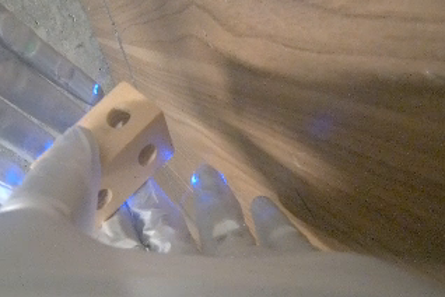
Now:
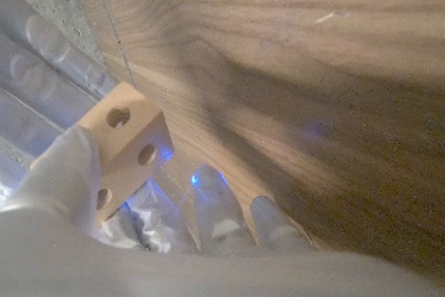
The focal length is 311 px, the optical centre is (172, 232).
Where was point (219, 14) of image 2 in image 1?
out of view
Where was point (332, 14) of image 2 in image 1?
out of view
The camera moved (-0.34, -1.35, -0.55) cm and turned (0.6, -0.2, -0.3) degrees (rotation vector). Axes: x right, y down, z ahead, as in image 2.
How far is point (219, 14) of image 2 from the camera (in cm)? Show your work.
Match in image 1: out of view, so can't triangulate
Depth ≈ 16.9 cm
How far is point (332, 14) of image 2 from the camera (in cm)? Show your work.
Match in image 1: out of view, so can't triangulate
Depth ≈ 10.5 cm
